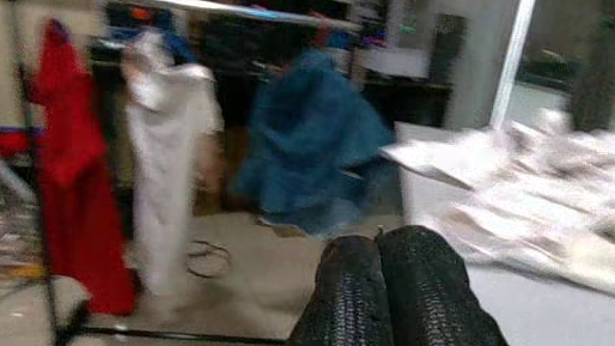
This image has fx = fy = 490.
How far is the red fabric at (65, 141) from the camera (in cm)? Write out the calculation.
Physical span ≈ 59.0 cm
Endpoints: (44, 34), (99, 311)
Span in the image = √((99 - 44)² + (311 - 34)²) = 282 px
Distance from the camera = focal length × physical span / span in the image = 490 × 59.0 / 282 = 102.5 cm
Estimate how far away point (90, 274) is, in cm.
105.4
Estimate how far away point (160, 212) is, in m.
1.050
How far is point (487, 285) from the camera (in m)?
0.456
